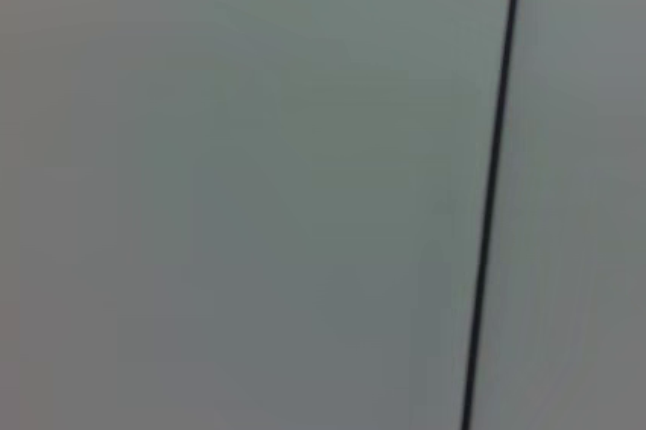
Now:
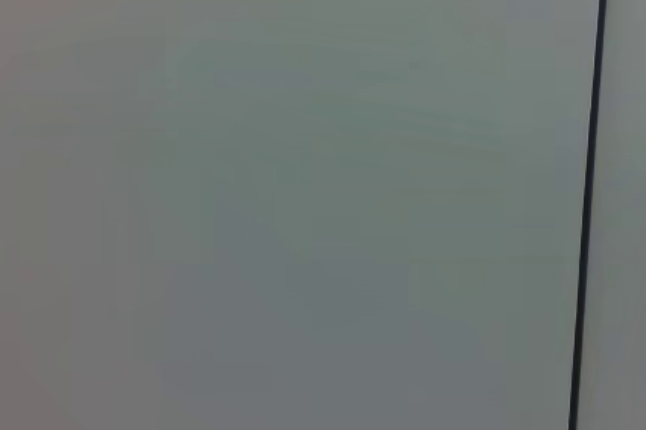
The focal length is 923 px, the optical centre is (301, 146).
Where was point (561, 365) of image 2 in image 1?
[462, 331]
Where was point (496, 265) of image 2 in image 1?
[388, 208]
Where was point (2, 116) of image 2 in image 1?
out of view
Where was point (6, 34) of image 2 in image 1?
out of view
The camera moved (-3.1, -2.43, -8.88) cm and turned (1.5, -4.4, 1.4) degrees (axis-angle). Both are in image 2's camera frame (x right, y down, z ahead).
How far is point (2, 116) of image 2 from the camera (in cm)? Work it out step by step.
Same point in image 1: out of view, so can't triangulate
Depth by eye ≈ 49.7 cm
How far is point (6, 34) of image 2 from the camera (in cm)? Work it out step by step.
Same point in image 1: out of view, so can't triangulate
Depth by eye ≈ 51.2 cm
